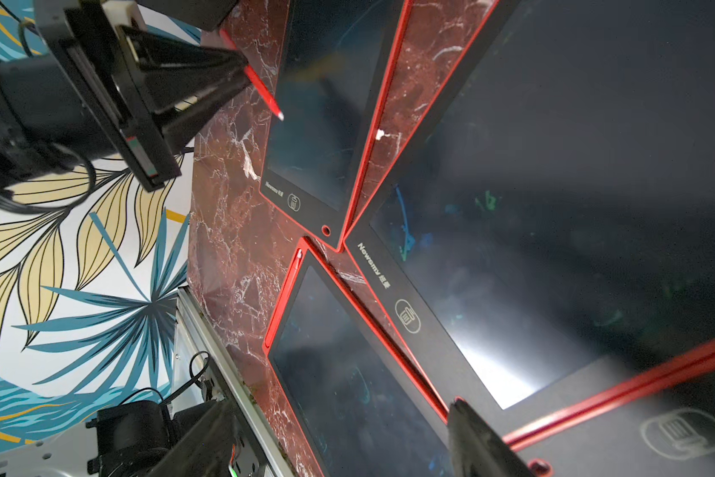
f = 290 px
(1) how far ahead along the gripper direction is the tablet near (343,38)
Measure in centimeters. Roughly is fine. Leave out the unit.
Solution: 19
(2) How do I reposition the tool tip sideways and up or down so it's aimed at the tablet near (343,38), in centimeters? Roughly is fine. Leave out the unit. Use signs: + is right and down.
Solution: (0, -12)
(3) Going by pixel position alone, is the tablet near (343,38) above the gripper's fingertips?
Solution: yes
